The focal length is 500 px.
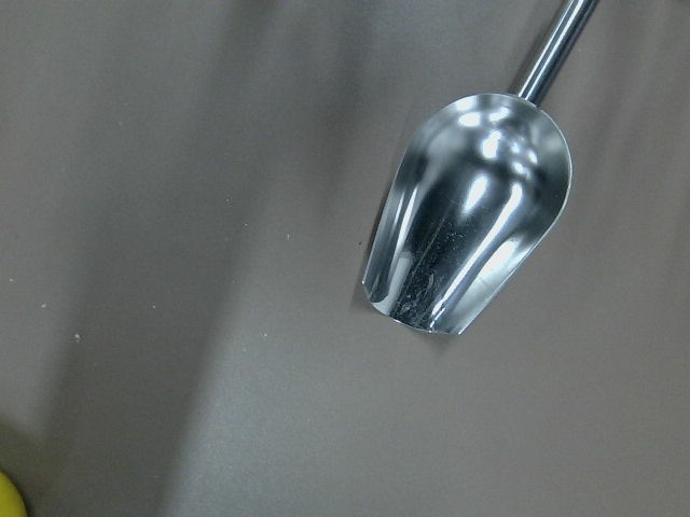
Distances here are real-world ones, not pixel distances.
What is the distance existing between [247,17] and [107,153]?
119 millimetres

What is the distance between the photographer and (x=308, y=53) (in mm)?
309

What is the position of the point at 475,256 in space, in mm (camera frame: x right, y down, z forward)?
(78, 0, 298)

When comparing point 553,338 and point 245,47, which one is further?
point 553,338

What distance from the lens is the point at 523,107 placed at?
274 mm

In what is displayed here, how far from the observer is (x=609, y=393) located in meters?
0.34

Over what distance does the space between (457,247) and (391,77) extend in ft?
0.38

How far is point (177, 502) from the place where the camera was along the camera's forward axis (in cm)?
31.4

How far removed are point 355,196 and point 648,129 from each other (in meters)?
0.20

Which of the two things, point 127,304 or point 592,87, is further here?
point 592,87

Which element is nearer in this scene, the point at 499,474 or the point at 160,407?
the point at 160,407

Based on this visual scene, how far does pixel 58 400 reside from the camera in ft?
1.00

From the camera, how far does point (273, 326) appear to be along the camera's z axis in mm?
315

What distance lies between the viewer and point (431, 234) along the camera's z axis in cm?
30.1

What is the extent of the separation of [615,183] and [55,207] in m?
0.35

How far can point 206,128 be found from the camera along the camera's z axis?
30.5 cm

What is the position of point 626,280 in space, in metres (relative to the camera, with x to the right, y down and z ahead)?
(0.189, 0.016, 0.335)

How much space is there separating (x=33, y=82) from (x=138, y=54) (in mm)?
63

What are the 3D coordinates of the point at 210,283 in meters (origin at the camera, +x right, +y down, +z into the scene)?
(-0.084, 0.017, 0.310)

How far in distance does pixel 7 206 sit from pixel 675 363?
17.44 inches

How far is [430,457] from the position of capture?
0.33 metres
